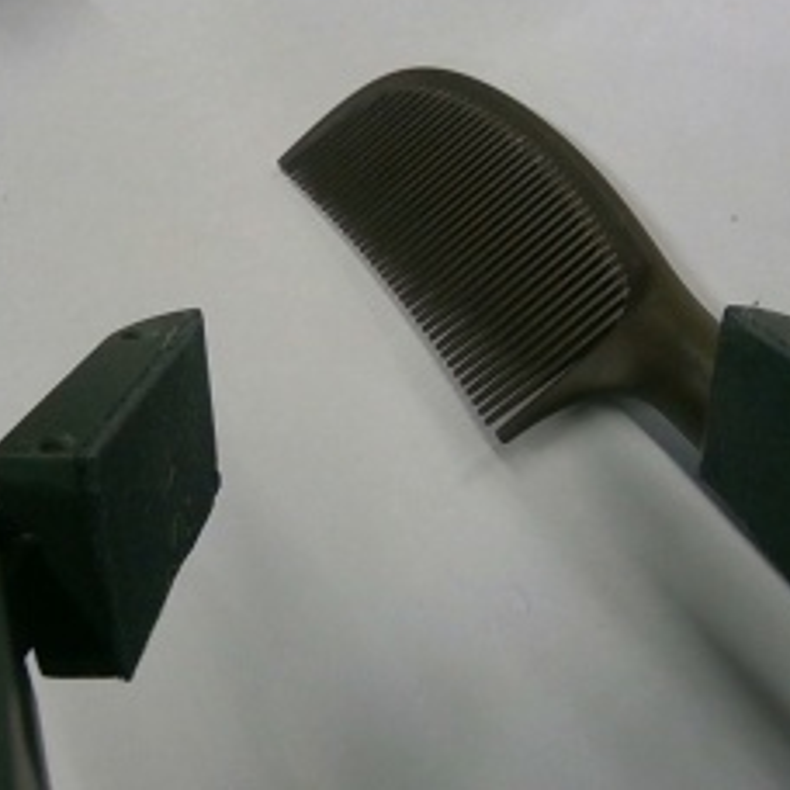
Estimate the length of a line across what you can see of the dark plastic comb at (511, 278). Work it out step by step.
Real size ≈ 4.9 cm
Edges: (433, 341), (615, 196)
Size in pixels = √((615 − 433)² + (341 − 196)²) = 233 px
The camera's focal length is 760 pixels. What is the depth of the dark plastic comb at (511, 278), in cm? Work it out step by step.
Depth = focal length × real size ÷ size in pixels = 760 × 4.9 ÷ 233 = 16.0 cm
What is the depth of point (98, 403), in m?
0.078
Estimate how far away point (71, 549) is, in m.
0.071
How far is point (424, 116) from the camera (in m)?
0.186
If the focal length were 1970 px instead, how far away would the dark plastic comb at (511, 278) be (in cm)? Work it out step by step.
Depth = focal length × real size ÷ size in pixels = 1970 × 4.9 ÷ 233 = 41.4 cm
